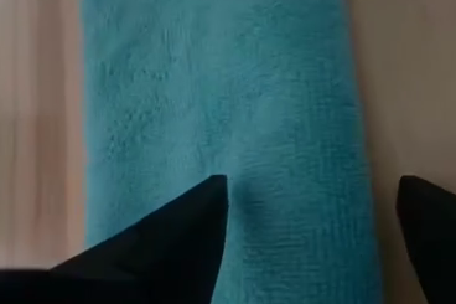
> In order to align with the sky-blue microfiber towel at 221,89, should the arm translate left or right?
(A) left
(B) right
(A)
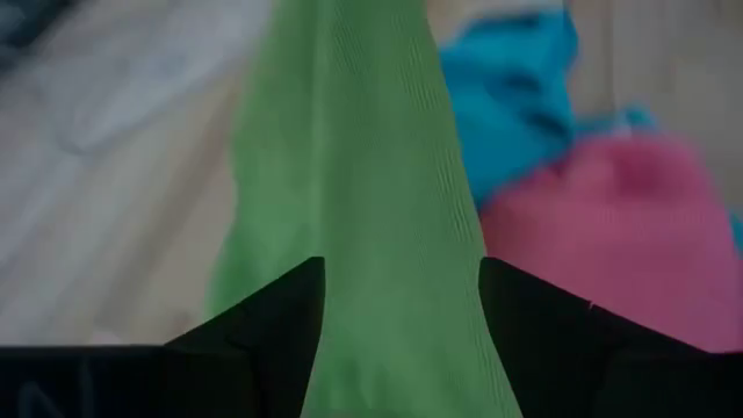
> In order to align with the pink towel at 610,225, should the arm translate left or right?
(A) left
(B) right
(B)
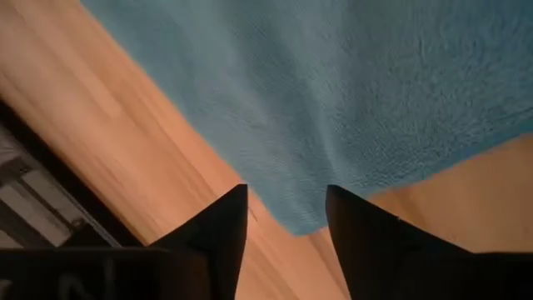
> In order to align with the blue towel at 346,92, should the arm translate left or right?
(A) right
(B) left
(A)
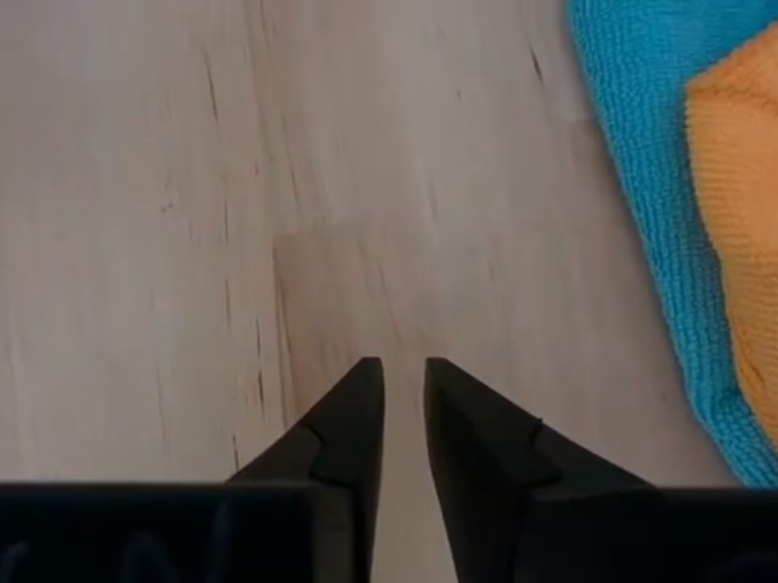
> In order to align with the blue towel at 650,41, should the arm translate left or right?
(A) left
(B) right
(B)
